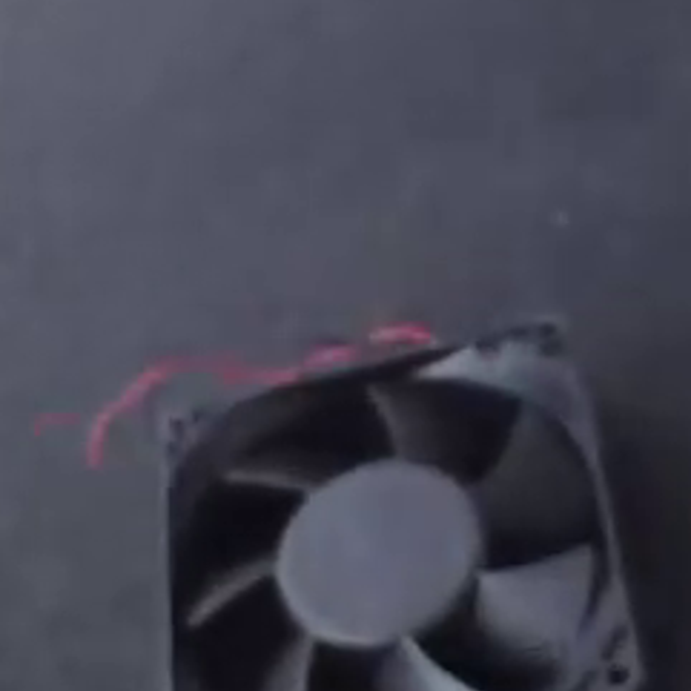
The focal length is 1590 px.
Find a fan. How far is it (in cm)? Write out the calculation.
Pixel: (399, 577)
Edge pixels: (174, 614), (608, 532)
Size in the image = sqrt((608 - 174)**2 + (614 - 532)**2) = 442 px
Actual size ~ 8.9 cm
Depth = focal length * actual size / size in the image = 1590 * 8.9 / 442 = 32.0 cm
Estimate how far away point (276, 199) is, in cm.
43.4
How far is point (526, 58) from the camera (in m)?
0.451
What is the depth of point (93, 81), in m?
0.495
